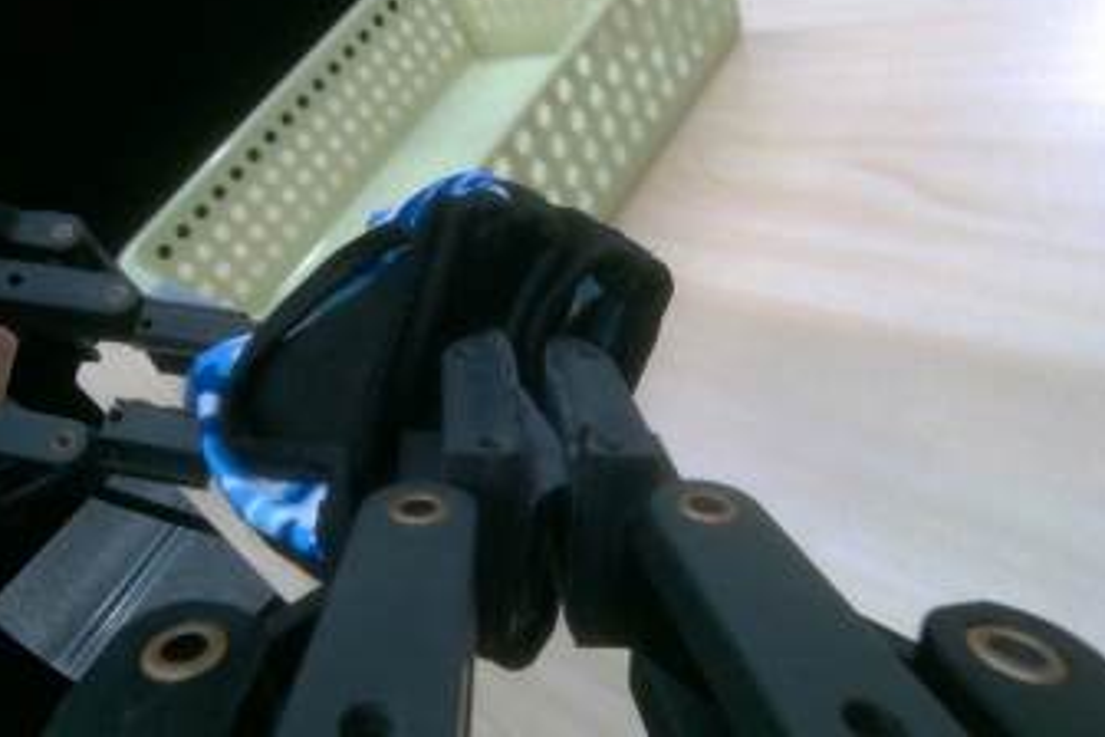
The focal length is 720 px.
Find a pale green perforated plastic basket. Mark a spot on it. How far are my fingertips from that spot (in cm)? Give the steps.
Where the fingertips would meet: at (509, 383), depth ≈ 11.2 cm
Pale green perforated plastic basket: at (494, 67), depth ≈ 47.1 cm
Forward = object depth - fingertip depth = 47.1 - 11.2 = 35.9 cm
Right of the fingertips ≈ 1.9 cm
Down from the fingertips ≈ -18.8 cm
Distance = √(forward² + right² + down²) = √(35.9² + 1.9² + (-18.8)²) = 40.6 cm
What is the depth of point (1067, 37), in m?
0.262
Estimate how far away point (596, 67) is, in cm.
28.7
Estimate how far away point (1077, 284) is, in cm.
20.7
